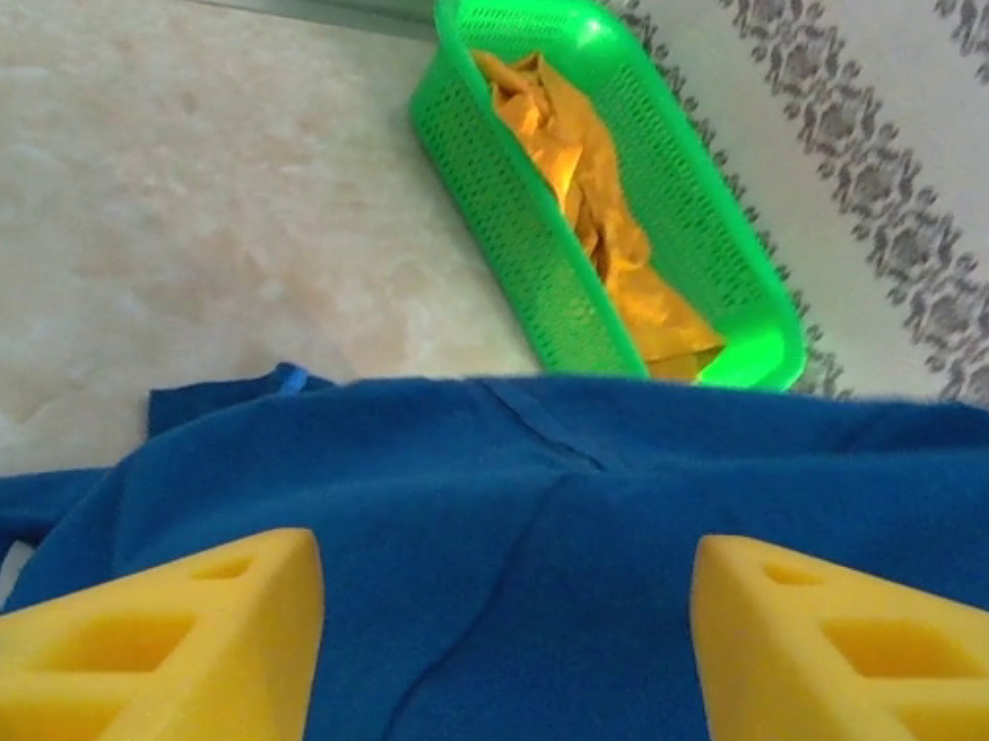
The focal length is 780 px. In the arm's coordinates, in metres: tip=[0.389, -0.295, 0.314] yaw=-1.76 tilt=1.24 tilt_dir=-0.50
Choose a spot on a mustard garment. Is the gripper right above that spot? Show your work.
Mustard garment: at (568, 161)
Spot straight below the gripper: left of the picture
Gap right in the picture ≈ 0.194 m
Gap up in the picture ≈ 0.344 m
Picture right, in the arm's axes = (cos(yaw), sin(yaw)) = (cos(-1.76), sin(-1.76)) = (-0.188, -0.982)
Picture up, in the arm's axes = (-sin(yaw), cos(yaw)) = (0.982, -0.188)
Move = gap right × picture right + gap up × picture up = 0.194 × (-0.188, -0.982) + 0.344 × (0.982, -0.188) = (0.301, -0.255) m
Goal = tip + move = (0.389, -0.295) + (0.301, -0.255) = (0.690, -0.550) m
Length of the move = √(0.301² + (-0.255)²) = 0.394 m
Lined up (within 0.02 m)? 0.394 ≥ 0.02, so no
